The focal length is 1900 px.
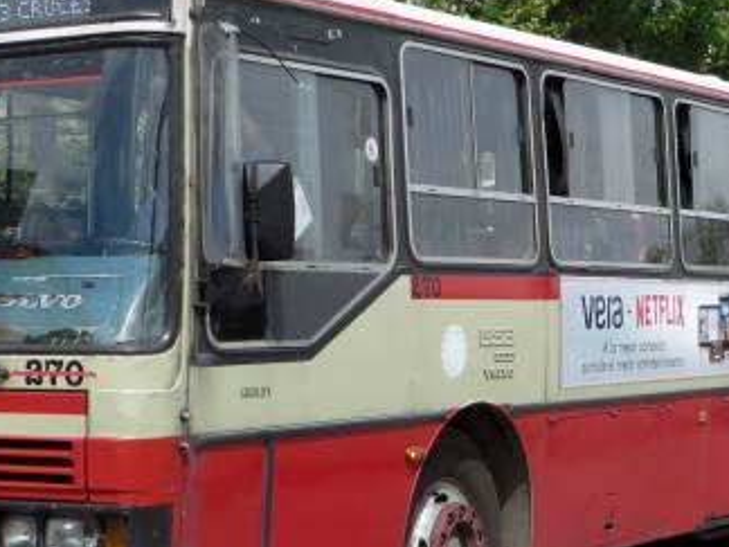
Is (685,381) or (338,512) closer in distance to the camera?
(338,512)

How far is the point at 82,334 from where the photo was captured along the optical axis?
23.3ft

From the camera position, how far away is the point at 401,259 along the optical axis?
867 centimetres

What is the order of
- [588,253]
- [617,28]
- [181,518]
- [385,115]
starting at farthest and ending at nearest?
1. [617,28]
2. [588,253]
3. [385,115]
4. [181,518]

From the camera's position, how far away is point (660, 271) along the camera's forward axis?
11.1 metres

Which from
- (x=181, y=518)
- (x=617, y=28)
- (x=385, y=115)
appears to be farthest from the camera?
(x=617, y=28)

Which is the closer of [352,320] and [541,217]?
[352,320]

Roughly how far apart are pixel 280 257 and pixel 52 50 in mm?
1208

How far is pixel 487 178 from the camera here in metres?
9.48

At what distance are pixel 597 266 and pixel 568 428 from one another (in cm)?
97

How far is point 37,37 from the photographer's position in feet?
24.4

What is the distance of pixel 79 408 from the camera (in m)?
7.01

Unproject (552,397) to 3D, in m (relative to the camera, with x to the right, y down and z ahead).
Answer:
(0.97, 0.64, 9.90)

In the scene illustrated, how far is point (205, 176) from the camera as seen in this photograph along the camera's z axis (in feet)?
24.0

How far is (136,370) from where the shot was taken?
700cm

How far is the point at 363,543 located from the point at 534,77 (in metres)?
2.95

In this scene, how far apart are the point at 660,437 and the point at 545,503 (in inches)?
58.7

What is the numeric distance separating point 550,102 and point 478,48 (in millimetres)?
752

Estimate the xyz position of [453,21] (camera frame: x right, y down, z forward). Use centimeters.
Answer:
(44, -124, 939)

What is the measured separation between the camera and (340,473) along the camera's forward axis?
813 centimetres

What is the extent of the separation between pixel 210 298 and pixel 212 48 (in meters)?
0.99

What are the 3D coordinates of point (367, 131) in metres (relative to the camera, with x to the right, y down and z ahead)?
(0.01, -0.64, 8.58)

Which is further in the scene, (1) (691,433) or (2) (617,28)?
(2) (617,28)
